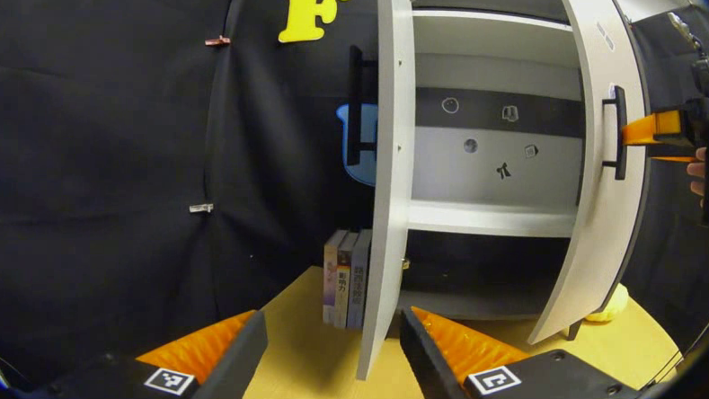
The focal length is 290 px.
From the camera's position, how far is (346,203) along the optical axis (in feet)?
3.38

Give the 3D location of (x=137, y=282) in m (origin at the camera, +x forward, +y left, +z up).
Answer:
(0.676, 0.664, -0.314)

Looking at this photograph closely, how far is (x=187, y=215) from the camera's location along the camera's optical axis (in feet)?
2.93

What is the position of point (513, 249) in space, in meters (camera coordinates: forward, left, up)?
(0.692, -0.435, -0.160)

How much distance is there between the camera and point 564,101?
0.59 m

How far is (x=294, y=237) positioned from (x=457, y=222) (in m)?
0.72

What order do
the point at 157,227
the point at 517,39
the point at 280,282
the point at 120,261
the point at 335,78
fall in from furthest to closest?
the point at 280,282 > the point at 335,78 > the point at 157,227 > the point at 120,261 > the point at 517,39

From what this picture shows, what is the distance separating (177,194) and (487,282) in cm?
97.3

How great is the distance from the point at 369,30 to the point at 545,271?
3.504 ft

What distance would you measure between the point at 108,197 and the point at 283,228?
65.7 cm

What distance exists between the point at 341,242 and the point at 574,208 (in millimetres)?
641

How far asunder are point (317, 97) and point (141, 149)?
63.0 centimetres

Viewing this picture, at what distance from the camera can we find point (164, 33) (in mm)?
617

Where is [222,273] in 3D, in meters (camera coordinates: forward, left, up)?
(1.076, 0.543, -0.362)

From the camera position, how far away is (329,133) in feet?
3.22

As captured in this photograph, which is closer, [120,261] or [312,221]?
[120,261]

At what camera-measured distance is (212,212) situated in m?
1.01

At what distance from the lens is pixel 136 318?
0.65 metres

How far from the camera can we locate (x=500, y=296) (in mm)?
561

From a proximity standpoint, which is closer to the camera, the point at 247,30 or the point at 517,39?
the point at 517,39

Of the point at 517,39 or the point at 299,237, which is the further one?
the point at 299,237

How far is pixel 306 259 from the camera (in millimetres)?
1101

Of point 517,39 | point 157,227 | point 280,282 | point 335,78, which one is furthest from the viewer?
point 280,282
